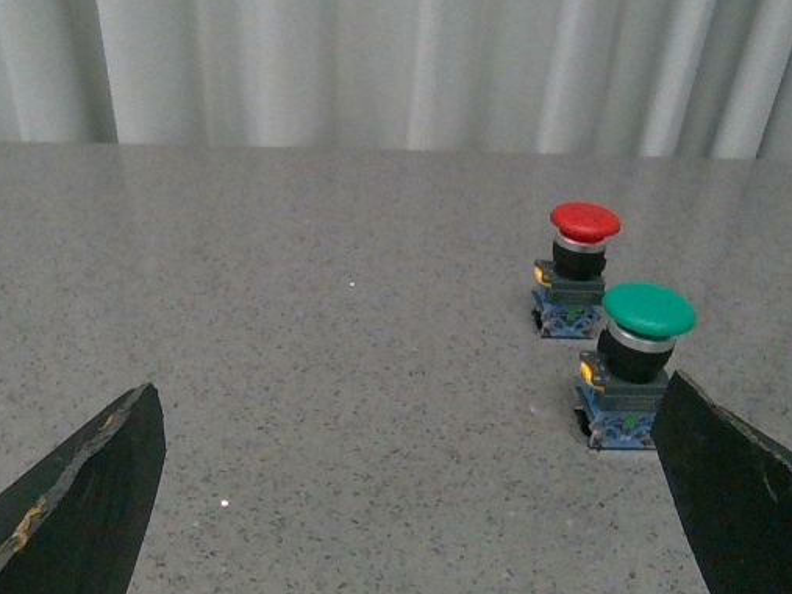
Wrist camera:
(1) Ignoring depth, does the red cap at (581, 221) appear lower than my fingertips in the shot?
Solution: No.
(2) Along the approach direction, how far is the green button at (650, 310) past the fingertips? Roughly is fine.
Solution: Something like 0.14 meters.
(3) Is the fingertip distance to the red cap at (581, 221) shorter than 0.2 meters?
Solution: no
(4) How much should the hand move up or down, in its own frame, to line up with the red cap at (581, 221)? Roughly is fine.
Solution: The gripper's vertical error to the red cap at (581, 221), expressed in its own frame, is 0.08 meters down.
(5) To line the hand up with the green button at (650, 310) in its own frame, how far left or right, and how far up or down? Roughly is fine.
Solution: Move the gripper 0.12 meters to the right and 0.08 meters down.
